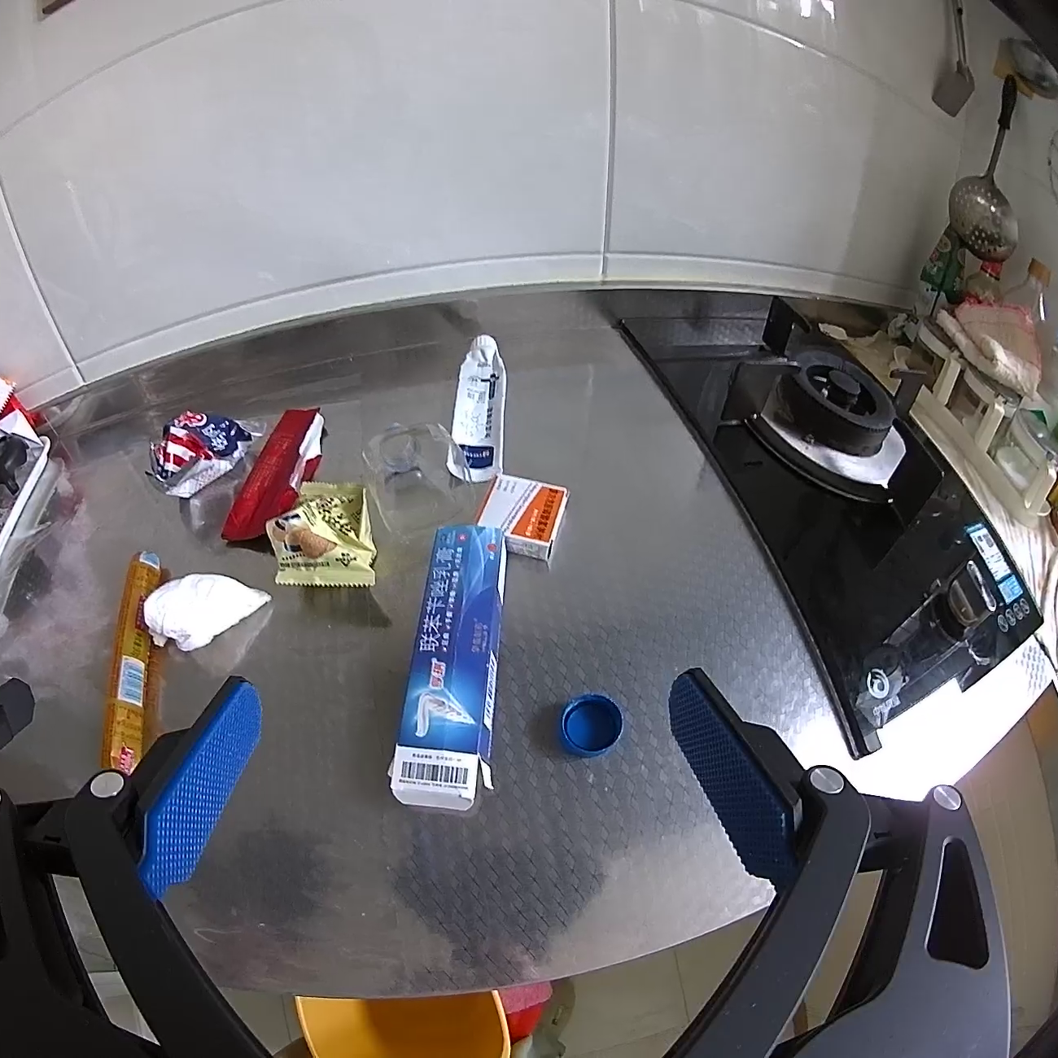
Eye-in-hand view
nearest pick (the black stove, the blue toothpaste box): the blue toothpaste box
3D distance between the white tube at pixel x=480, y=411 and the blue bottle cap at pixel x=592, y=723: 259 millimetres
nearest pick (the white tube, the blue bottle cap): the blue bottle cap
